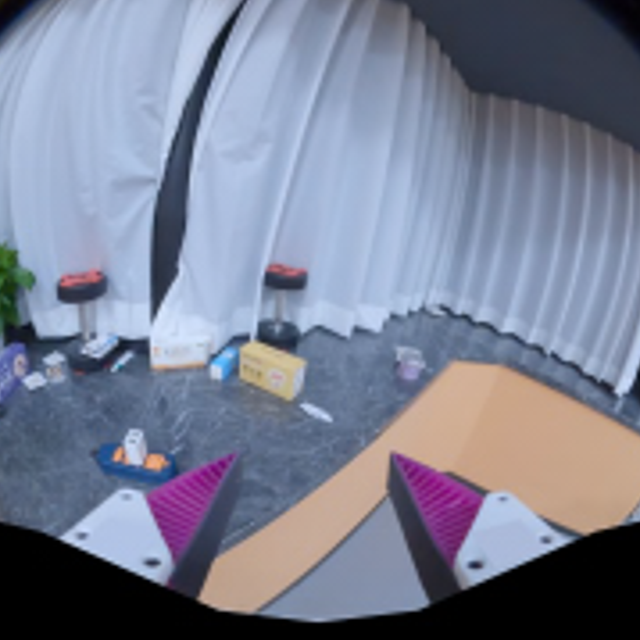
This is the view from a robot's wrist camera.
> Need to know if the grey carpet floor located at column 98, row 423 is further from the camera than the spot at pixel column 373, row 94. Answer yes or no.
No
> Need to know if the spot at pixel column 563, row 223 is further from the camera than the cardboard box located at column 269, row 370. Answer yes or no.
Yes
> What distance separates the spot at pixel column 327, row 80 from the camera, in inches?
Looks like 30.8 in.
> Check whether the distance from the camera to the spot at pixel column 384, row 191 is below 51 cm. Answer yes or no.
No
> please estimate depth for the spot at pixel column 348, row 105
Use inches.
It's about 32.8 in away.
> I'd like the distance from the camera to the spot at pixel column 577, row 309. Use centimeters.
It's about 139.6 cm away.
